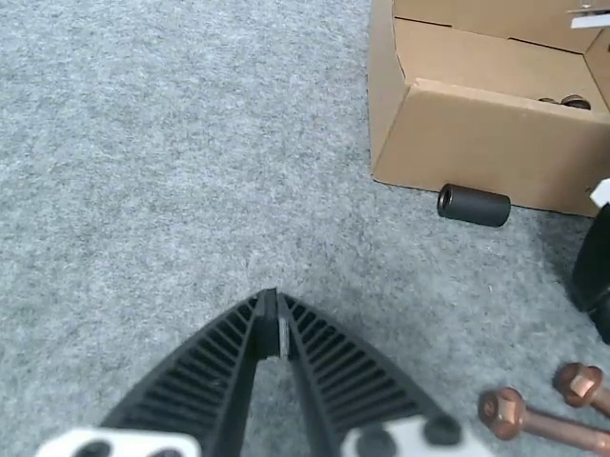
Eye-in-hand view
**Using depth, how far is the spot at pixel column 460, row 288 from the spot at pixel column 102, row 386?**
6.6 inches

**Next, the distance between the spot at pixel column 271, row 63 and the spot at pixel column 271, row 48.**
0.7 inches

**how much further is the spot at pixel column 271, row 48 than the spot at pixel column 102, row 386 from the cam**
5.5 inches

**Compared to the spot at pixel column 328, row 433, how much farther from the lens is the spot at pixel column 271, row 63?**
8.7 inches

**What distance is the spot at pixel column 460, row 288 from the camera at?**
8.5 inches

